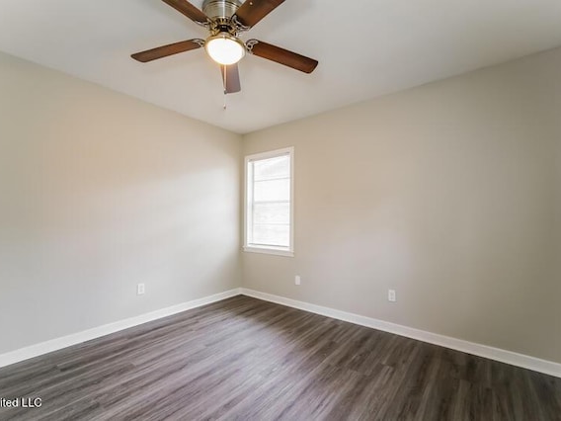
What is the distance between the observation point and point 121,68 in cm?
254

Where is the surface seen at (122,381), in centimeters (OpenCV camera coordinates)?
(-122, 132, 207)

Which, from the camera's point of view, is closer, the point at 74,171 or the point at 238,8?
the point at 238,8

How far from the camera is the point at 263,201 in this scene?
439 centimetres

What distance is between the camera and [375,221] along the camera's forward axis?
3.20 meters

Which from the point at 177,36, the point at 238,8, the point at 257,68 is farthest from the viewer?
the point at 257,68

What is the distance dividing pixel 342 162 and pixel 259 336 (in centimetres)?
227

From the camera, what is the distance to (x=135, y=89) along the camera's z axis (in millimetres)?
2954

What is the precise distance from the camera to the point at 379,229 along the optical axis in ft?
10.4

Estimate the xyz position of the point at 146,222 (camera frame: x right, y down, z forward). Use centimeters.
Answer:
(-163, 15, 326)

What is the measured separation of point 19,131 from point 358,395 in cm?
353

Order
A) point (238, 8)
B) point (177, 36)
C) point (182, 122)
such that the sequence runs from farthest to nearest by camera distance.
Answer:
point (182, 122) → point (177, 36) → point (238, 8)

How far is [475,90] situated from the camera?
104 inches

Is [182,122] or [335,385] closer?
[335,385]

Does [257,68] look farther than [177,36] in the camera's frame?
Yes

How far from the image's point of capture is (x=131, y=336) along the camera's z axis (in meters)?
2.85

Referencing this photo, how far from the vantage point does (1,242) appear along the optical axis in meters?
2.24

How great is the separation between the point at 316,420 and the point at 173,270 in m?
2.48

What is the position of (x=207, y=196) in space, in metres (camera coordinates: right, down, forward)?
(-1.08, -0.21, 4.00)

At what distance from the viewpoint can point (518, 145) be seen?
2.46 metres

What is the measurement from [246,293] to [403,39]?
12.6 feet

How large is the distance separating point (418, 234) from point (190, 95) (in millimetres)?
2943

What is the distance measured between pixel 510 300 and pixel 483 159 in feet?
4.18
